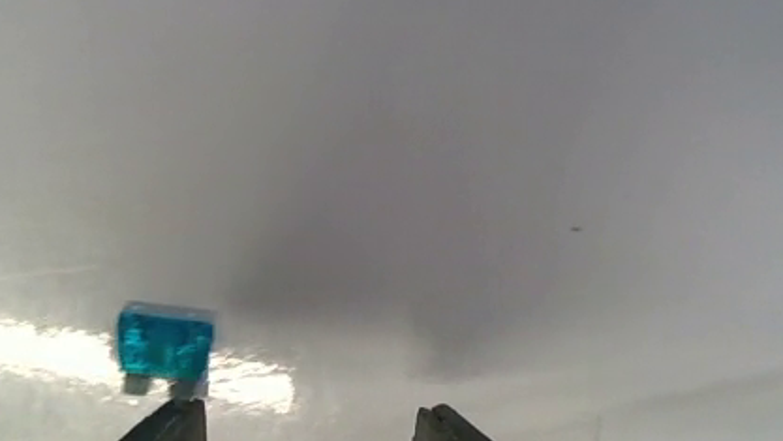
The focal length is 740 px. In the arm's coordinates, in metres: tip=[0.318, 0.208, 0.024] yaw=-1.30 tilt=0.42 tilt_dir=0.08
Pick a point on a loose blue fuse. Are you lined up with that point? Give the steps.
Loose blue fuse: pixel (168, 344)
Where the gripper would land: (292, 395)
Gap right in the image: about -0.025 m
Gap up in the image: about 0.014 m
Image right, in the arm's axes = (cos(yaw), sin(yaw)) = (cos(-1.30), sin(-1.30)) = (0.267, -0.964)
Image up, in the arm's axes = (-sin(yaw), cos(yaw)) = (0.964, 0.267)
Move = gap right * image right + gap up * image up = -0.025 * (0.267, -0.964) + 0.014 * (0.964, 0.267) = (0.007, 0.028) m
Goal = tip + move = (0.318, 0.208) + (0.007, 0.028) = (0.325, 0.236) m
Length of the move = sqrt(0.007^2 + 0.028^2) = 0.029 m
Lined up (within 0.02 m)? 0.029 >= 0.02, so no
